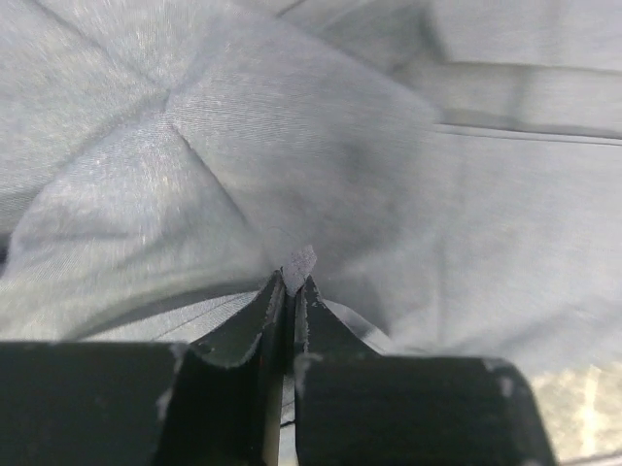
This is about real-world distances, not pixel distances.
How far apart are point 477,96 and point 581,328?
176 millimetres

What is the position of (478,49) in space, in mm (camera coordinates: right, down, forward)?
(68, -74, 151)

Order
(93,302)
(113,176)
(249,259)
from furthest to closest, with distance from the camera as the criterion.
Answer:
(249,259) → (93,302) → (113,176)

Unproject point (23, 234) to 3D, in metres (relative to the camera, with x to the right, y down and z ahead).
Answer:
(-0.097, 0.000, 0.127)

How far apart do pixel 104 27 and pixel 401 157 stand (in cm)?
11.8

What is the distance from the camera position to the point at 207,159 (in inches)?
4.96

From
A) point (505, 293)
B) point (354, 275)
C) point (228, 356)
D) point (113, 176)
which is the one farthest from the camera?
point (505, 293)

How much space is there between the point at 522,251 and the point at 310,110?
0.148 metres

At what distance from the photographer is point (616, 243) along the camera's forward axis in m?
0.212

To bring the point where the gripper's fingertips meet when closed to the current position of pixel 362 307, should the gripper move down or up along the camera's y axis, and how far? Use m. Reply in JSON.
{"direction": "down", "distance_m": 0.021}

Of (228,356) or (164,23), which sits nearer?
(228,356)

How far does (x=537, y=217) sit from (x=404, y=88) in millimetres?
112

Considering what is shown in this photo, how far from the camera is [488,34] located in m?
0.149

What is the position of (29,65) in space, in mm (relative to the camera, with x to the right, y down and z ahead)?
(-103, -63, 138)

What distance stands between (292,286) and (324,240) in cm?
4.4

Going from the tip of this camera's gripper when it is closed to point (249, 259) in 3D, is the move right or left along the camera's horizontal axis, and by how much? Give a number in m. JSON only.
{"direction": "left", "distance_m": 0.020}

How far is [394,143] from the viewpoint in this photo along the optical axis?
13.7 centimetres

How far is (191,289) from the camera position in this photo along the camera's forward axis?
16.3 centimetres

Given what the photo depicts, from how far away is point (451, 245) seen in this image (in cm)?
19.4

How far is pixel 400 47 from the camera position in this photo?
0.487ft

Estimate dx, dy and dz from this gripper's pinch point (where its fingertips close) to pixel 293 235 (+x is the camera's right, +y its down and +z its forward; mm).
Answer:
(-1, -18, 11)

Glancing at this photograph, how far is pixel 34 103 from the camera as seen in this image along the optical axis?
0.144 meters

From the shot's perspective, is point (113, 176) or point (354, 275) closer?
point (113, 176)

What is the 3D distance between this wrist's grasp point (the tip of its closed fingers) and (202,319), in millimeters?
47

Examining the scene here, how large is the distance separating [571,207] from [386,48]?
0.419ft

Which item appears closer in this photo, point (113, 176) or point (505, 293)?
point (113, 176)

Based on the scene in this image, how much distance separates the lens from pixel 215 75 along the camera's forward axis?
11.6 cm
